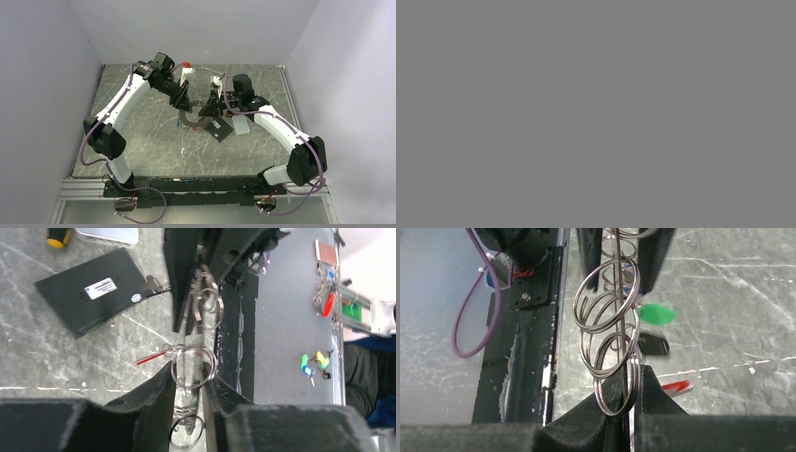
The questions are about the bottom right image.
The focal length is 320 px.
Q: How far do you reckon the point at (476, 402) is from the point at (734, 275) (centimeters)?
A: about 40.2 cm
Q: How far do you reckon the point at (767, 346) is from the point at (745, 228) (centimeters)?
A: about 18.3 cm
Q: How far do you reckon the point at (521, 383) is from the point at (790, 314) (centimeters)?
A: about 36.8 cm
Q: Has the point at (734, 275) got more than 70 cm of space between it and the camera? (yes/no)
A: no
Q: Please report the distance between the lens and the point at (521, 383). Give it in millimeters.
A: about 471 mm
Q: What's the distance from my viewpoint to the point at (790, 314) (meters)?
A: about 0.349 m
